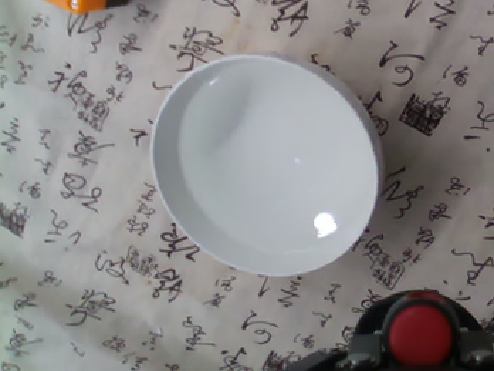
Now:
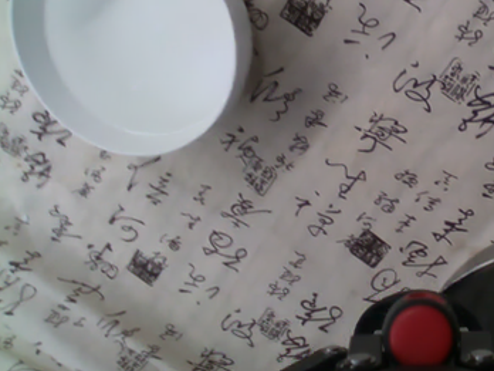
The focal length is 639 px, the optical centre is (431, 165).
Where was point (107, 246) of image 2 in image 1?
[241, 350]
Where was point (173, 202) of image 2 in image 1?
[305, 303]
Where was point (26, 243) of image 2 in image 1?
[163, 356]
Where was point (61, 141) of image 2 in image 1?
[190, 256]
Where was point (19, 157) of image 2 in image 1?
[149, 275]
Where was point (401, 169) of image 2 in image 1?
out of view
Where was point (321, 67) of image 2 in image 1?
[442, 164]
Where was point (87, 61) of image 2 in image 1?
[220, 186]
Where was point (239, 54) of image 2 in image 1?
[378, 172]
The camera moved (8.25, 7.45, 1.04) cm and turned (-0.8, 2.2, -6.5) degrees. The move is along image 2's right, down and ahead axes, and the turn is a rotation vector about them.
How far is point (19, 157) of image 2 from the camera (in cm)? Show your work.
Match in image 1: (149, 275)
Lens distortion: small
With the camera's turn undone = (149, 275) rotated by (0.8, -2.2, 6.5) degrees = (109, 233)
Disparity in x = 109 - 19 = 90 px
Pixels from centre = 109 - 431 = -322 px
Depth = (focal length · move right - pixels from centre · move ahead) / disparity = (639 · 8.25 - (-322) · 1.04) / 90 = (5271.75 - (-334.88)) / 90 = 5606.63 / 90 = 62.3 cm
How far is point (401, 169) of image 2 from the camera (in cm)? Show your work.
Match in image 1: out of view, so can't triangulate
Depth by eye ≈ 56.5 cm
